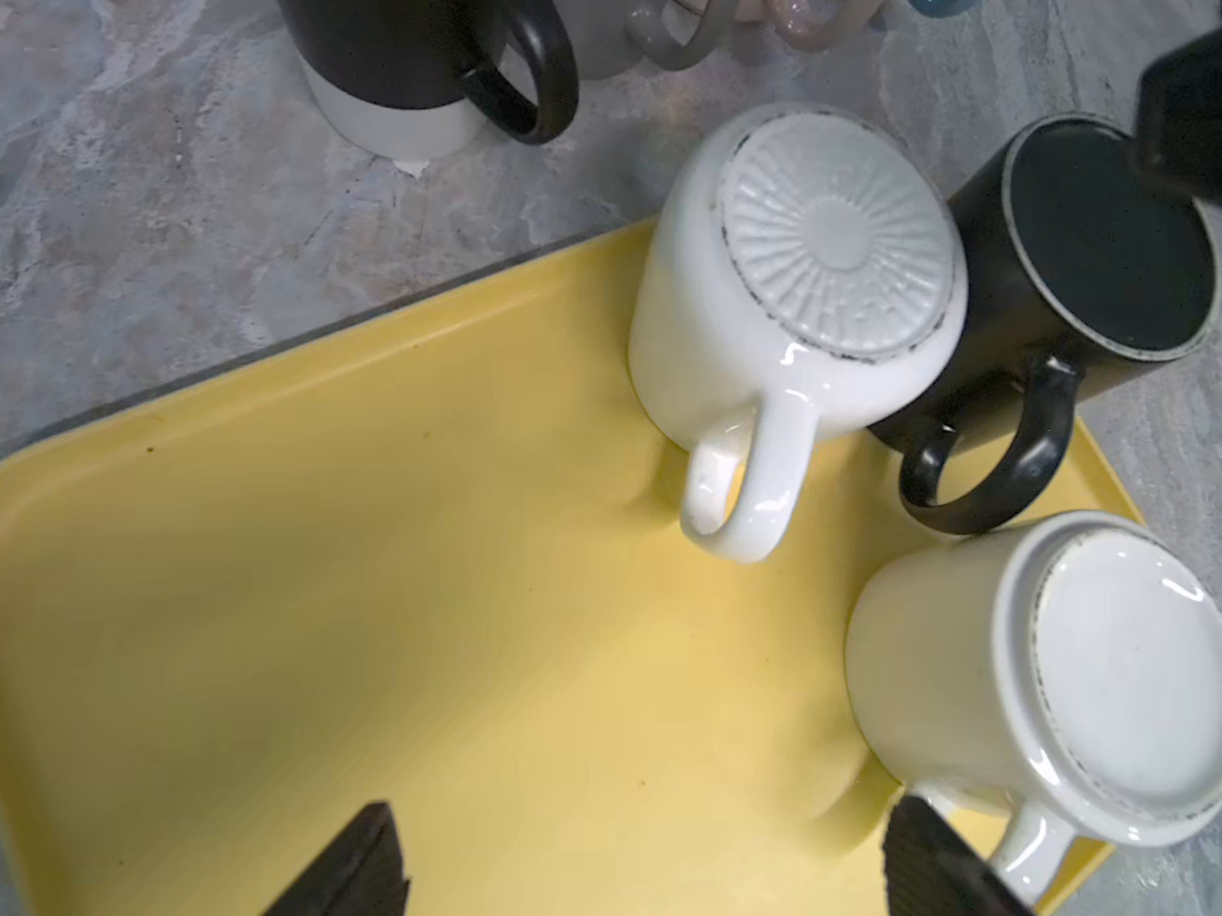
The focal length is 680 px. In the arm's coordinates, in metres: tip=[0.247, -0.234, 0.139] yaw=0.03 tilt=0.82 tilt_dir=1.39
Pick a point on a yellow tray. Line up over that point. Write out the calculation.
Yellow tray: at (341, 581)
Where the gripper would land: (543, 753)
Offset right in the image ~ -0.065 m
Offset up in the image ~ 0.048 m
Image right, in the arm's axes = (cos(yaw), sin(yaw)) = (cos(0.03), sin(0.03)) = (1.000, 0.030)
Image up, in the arm's axes = (-sin(yaw), cos(yaw)) = (-0.030, 1.000)
Move = offset right * image right + offset up * image up = -0.065 * (1.000, 0.030) + 0.048 * (-0.030, 1.000) = (-0.066, 0.046) m
Goal = tip + move = (0.247, -0.234) + (-0.066, 0.046) = (0.181, -0.188) m
Distance to move = sqrt((-0.066)**2 + 0.046**2) = 0.080 m
Lined up already (within 0.02 m)? 0.080 >= 0.02, so no
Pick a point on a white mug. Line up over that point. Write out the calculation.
White mug: at (799, 311)
Where the gripper would land: (543, 753)
Offset right in the image ~ 0.054 m
Offset up in the image ~ 0.104 m
Image right, in the arm's axes = (cos(yaw), sin(yaw)) = (cos(0.03), sin(0.03)) = (1.000, 0.030)
Image up, in the arm's axes = (-sin(yaw), cos(yaw)) = (-0.030, 1.000)
Move = offset right * image right + offset up * image up = 0.054 * (1.000, 0.030) + 0.104 * (-0.030, 1.000) = (0.051, 0.106) m
Goal = tip + move = (0.247, -0.234) + (0.051, 0.106) = (0.298, -0.128) m
Distance to move = sqrt(0.051**2 + 0.106**2) = 0.118 m
Lined up already (within 0.02 m)? 0.118 >= 0.02, so no
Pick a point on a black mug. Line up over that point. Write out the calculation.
Black mug: at (1089, 252)
Where the gripper would land: (543, 753)
Offset right in the image ~ 0.145 m
Offset up in the image ~ 0.130 m
Image right, in the arm's axes = (cos(yaw), sin(yaw)) = (cos(0.03), sin(0.03)) = (1.000, 0.030)
Image up, in the arm's axes = (-sin(yaw), cos(yaw)) = (-0.030, 1.000)
Move = offset right * image right + offset up * image up = 0.145 * (1.000, 0.030) + 0.130 * (-0.030, 1.000) = (0.141, 0.134) m
Goal = tip + move = (0.247, -0.234) + (0.141, 0.134) = (0.388, -0.100) m
Distance to move = sqrt(0.141**2 + 0.134**2) = 0.195 m
Lined up already (within 0.02 m)? 0.195 >= 0.02, so no
